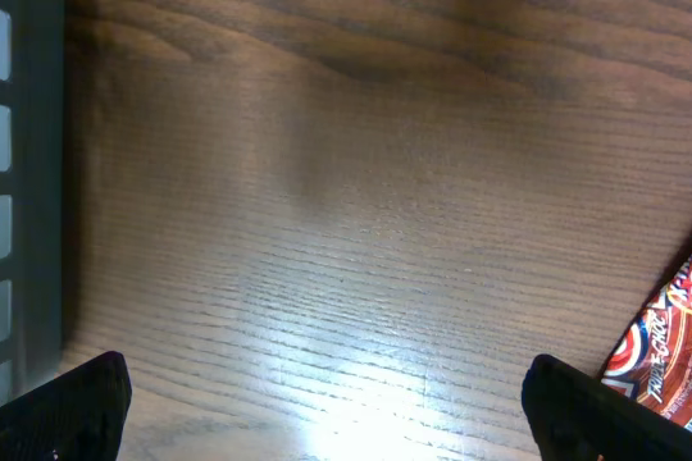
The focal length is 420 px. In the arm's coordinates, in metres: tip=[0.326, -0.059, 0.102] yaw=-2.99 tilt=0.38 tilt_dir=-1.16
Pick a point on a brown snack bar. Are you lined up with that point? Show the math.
Brown snack bar: pixel (669, 363)
Spot straight below the gripper: (344, 279)
Error right in the picture ≈ 0.152 m
Error up in the picture ≈ -0.033 m
Picture right, in the arm's axes = (cos(yaw), sin(yaw)) = (cos(-2.99), sin(-2.99)) = (-0.989, -0.151)
Picture up, in the arm's axes = (-sin(yaw), cos(yaw)) = (0.151, -0.989)
Move = error right × picture right + error up × picture up = 0.152 × (-0.989, -0.151) + (-0.033) × (0.151, -0.989) = (-0.155, 0.010) m
Target = tip + move = (0.326, -0.059) + (-0.155, 0.010) = (0.171, -0.049) m
Length of the move = √((-0.155)² + 0.010²) = 0.155 m
Lined up (within 0.02 m)? 0.155 ≥ 0.02, so no
